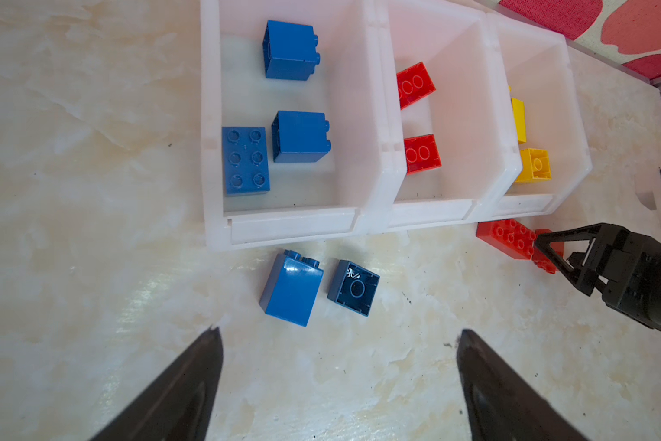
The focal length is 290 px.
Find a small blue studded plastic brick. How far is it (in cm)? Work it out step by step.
Pixel: (355, 282)
Endpoints: (333, 277), (374, 296)
Apparent span = sqrt((374 - 333)^2 + (296 - 277)^2) = 45 px
Physical span ≈ 3.7 cm
Distance from the camera = focal length * physical span / apparent span = 290 * 3.7 / 45 = 23.8 cm
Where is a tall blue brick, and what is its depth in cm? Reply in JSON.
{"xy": [297, 129], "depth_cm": 22.4}
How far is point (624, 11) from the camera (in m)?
0.444
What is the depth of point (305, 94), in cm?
26.6
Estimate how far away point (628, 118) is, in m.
0.491
